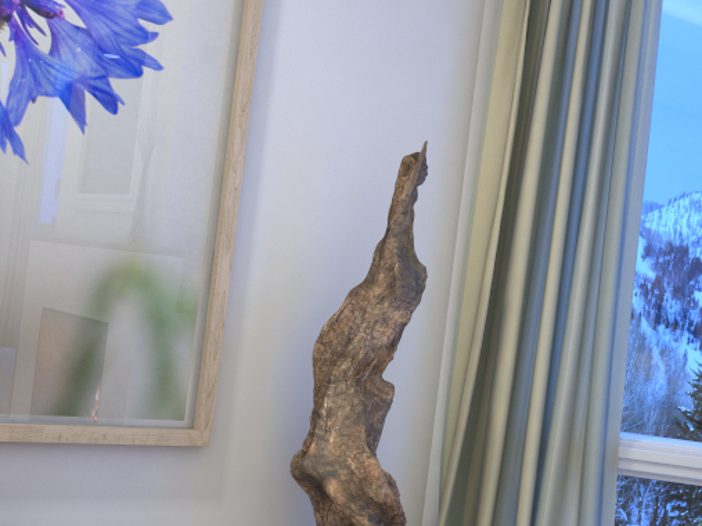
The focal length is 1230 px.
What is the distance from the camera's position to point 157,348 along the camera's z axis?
7.84 feet

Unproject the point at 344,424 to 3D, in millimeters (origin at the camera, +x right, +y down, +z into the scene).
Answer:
(-13, 313, 2368)

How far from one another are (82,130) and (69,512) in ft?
2.35

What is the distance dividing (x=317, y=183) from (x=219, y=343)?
1.32 ft

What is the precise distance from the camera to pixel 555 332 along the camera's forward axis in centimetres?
270

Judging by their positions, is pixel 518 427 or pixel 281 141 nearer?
pixel 281 141

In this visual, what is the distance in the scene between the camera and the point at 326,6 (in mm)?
2568

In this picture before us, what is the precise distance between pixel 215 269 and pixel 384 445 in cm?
59

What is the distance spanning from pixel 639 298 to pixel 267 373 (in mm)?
877

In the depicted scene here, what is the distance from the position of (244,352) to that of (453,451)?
533 mm

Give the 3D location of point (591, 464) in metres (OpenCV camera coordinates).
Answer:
(0.52, 0.44, 2.63)

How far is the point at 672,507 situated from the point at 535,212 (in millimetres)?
726

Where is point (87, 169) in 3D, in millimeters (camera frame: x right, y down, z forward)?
(-486, -172, 2298)

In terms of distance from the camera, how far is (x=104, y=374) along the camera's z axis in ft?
7.66

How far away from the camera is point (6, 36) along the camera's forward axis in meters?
2.21

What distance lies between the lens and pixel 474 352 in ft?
8.81

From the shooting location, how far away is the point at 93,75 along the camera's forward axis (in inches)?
90.4

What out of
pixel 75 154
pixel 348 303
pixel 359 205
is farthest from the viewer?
pixel 359 205

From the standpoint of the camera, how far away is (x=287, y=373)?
256 cm

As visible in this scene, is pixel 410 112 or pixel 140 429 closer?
pixel 140 429

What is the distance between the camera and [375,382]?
2427 mm

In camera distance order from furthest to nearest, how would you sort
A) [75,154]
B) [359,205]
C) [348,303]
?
[359,205]
[348,303]
[75,154]

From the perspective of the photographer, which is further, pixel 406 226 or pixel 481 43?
pixel 481 43
